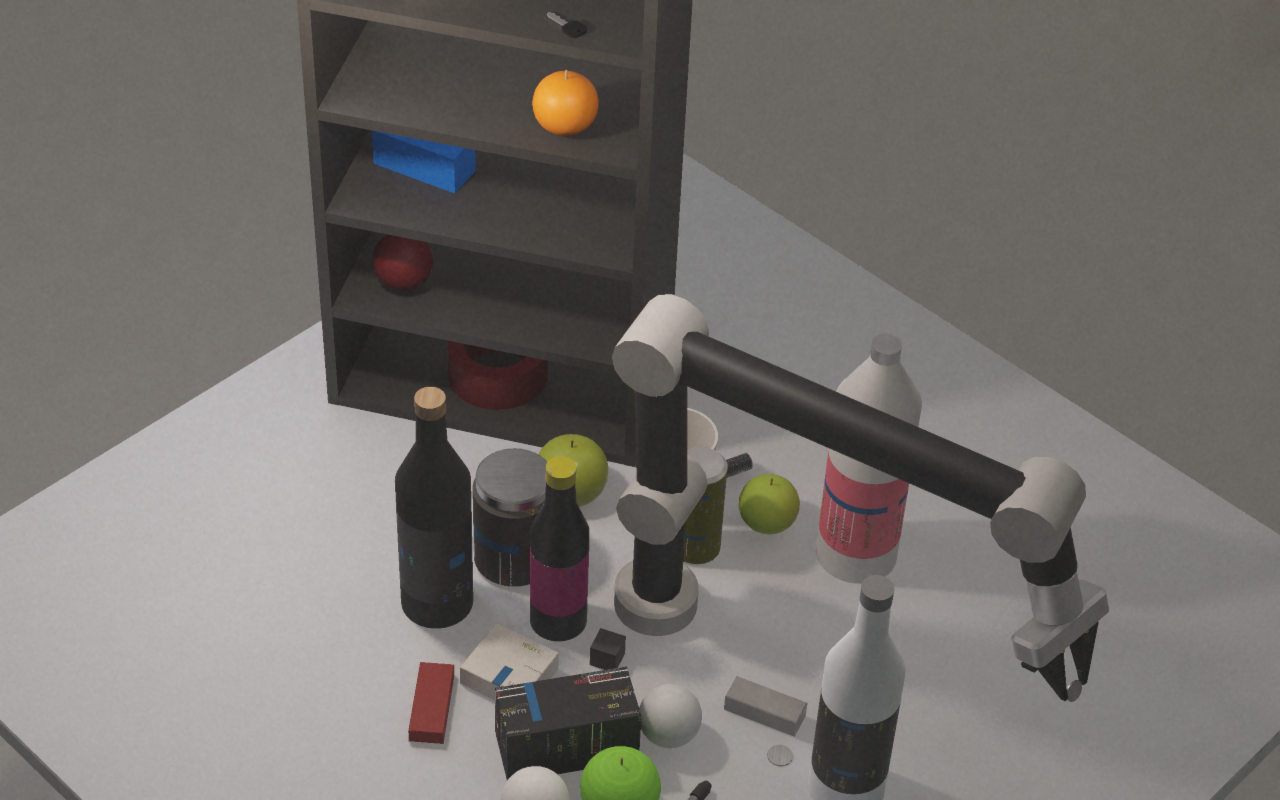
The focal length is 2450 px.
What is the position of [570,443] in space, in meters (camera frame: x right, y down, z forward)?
(-0.075, 0.047, 2.644)

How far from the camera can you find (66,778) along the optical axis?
7.871ft

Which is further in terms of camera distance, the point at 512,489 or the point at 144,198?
the point at 144,198

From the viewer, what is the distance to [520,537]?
2.53 meters

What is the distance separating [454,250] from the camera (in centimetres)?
274.7

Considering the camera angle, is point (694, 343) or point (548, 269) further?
point (548, 269)

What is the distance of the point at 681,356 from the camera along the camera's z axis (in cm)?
229.1

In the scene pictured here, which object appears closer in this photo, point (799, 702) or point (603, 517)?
point (799, 702)

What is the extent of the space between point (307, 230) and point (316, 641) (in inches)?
73.25

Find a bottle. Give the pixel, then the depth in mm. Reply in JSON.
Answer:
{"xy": [434, 521], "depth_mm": 2434}

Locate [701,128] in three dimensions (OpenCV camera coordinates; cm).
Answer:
(11.4, -50.3, 453.5)

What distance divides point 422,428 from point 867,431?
43.7 centimetres

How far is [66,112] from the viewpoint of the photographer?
4.50 meters

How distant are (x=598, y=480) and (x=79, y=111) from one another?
2.20m

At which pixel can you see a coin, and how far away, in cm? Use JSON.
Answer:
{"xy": [779, 755], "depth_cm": 244.7}

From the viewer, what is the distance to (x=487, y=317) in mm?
2671

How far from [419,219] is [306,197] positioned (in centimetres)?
182.7

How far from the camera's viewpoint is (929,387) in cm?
283.2

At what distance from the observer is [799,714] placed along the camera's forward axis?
245.7 cm
